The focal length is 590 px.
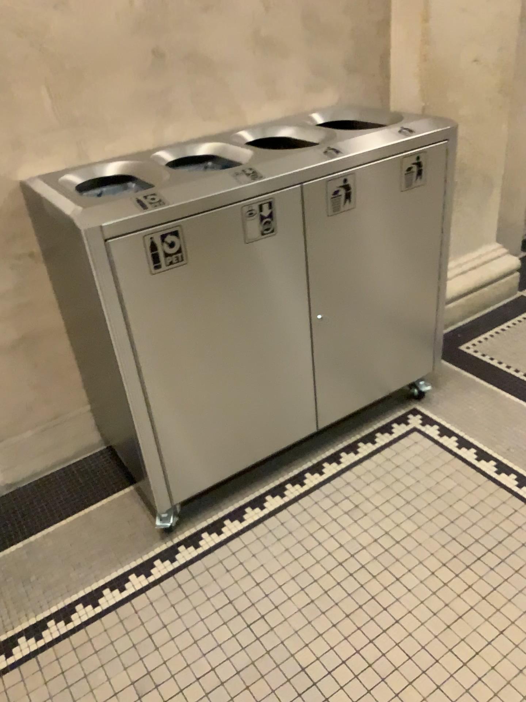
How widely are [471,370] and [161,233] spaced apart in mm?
1537

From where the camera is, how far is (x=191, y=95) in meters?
1.90

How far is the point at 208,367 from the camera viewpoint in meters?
1.63

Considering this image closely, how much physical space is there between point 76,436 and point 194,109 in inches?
47.9

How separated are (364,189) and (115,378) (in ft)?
3.56

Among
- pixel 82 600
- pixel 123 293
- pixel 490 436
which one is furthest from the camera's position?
pixel 490 436

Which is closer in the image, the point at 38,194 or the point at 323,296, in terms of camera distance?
the point at 38,194

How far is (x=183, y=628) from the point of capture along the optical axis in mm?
1551

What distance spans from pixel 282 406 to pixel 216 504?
0.39 m

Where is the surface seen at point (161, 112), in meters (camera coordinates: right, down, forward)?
(-0.32, -0.75, 1.86)

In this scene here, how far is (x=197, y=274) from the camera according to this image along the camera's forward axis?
1.49 metres

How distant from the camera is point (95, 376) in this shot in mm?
2098

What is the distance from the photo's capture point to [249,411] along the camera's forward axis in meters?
1.78

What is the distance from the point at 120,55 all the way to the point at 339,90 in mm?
861

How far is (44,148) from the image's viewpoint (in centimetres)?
171

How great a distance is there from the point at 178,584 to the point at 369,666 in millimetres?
569

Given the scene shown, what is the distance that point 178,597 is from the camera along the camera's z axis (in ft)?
5.36

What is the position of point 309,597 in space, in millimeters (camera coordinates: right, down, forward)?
(123, 672, 1589)

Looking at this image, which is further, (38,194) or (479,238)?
(479,238)

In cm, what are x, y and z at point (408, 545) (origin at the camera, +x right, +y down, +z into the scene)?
(42, 57, 170)

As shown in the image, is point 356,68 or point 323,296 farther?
point 356,68

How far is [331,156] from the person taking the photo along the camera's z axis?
1741 mm

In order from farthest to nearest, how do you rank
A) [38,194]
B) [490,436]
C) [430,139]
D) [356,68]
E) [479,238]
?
1. [479,238]
2. [356,68]
3. [490,436]
4. [430,139]
5. [38,194]
